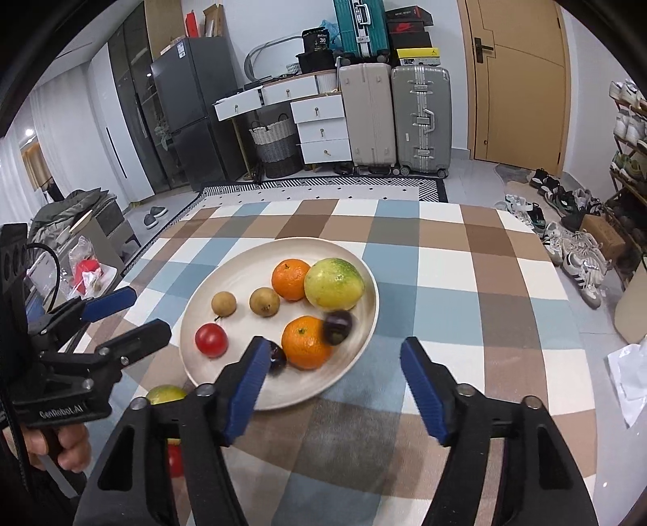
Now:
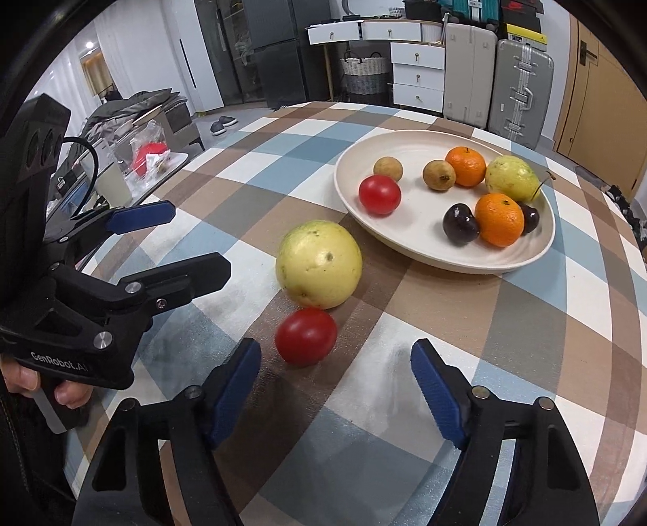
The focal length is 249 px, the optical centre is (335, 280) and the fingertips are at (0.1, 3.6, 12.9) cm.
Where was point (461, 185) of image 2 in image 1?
[290, 300]
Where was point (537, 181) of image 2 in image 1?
[354, 283]
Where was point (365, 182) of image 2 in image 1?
[199, 332]
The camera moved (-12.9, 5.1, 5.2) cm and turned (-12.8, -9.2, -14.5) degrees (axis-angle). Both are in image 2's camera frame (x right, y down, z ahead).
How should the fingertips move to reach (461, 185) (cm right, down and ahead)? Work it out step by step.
In image 1: (290, 300)
Lens distortion: too large to triangulate
Depth by eye ~ 21.8 cm
Right of the camera ~ 12.9 cm
Down from the camera ~ -9.7 cm
From the fingertips = (right, down, depth) - fingertips = (12.9, -9.7, 21.8) - (0.1, 3.6, 12.9) = (12.8, -13.3, 8.9) cm
Between the fingers? no
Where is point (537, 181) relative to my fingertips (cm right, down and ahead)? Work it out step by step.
In image 1: (354, 283)
Lens distortion: too large to triangulate
Depth by eye ~ 16.3 cm
Right of the camera ~ 19.2 cm
Down from the camera ~ -9.4 cm
From the fingertips = (right, down, depth) - fingertips = (19.2, -9.4, 16.3) - (0.1, 3.6, 12.9) = (19.1, -13.0, 3.4) cm
Between the fingers? no
